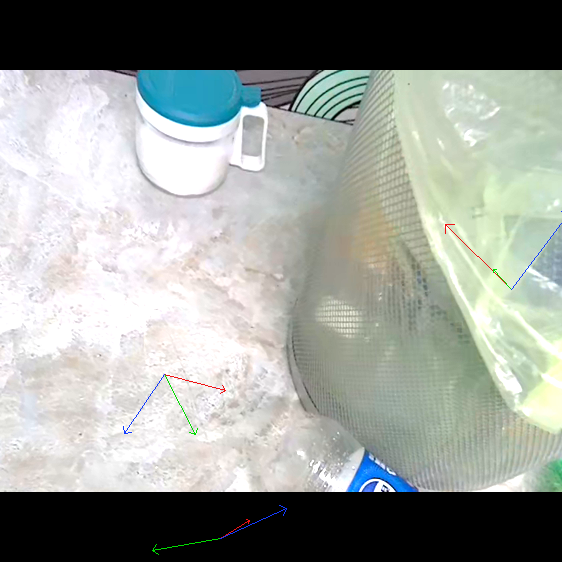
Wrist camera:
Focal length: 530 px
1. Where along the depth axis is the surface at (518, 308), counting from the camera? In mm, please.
208 mm
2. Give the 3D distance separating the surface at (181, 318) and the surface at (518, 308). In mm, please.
267 mm
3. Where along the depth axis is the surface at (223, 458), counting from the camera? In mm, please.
356 mm
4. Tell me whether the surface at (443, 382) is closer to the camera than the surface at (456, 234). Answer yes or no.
no
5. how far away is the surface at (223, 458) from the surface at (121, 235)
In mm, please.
196 mm
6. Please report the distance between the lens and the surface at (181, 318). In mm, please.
414 mm
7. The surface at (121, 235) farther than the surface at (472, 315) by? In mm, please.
228 mm
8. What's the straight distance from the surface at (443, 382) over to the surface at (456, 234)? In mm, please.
94 mm
